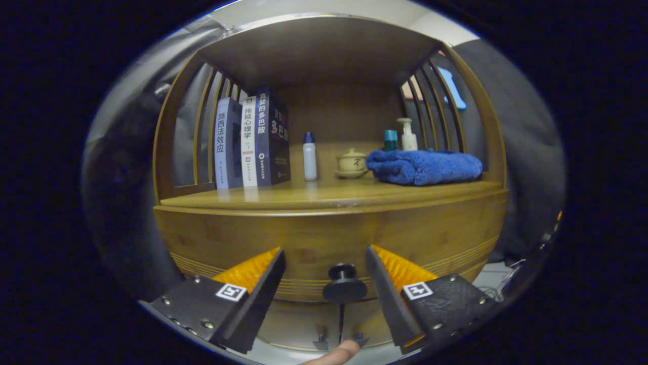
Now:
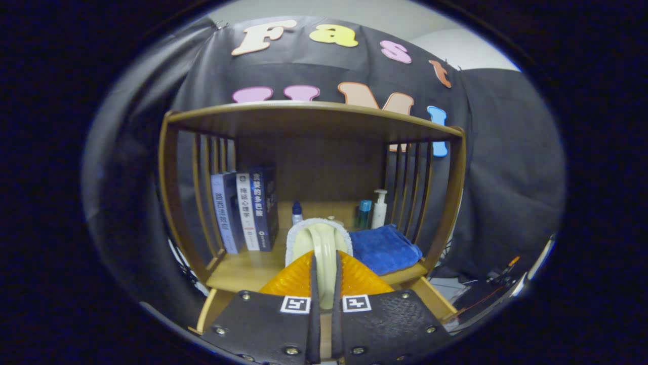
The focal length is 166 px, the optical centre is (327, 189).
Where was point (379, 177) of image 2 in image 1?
[400, 116]
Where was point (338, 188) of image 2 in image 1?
[357, 128]
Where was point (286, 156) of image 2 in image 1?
[298, 101]
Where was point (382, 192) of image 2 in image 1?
[407, 121]
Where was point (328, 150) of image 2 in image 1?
[341, 93]
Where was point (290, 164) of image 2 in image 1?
[302, 107]
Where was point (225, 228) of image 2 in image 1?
[219, 151]
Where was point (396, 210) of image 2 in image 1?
[428, 143]
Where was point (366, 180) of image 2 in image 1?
[387, 120]
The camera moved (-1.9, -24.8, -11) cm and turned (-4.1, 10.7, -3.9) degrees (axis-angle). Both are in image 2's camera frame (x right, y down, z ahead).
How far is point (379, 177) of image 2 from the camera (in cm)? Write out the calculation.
Same point in image 1: (400, 116)
Lens distortion: too large to triangulate
Depth by eye: about 61.3 cm
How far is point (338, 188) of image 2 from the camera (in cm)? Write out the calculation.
Same point in image 1: (357, 128)
Lens distortion: too large to triangulate
Depth by eye: about 58.9 cm
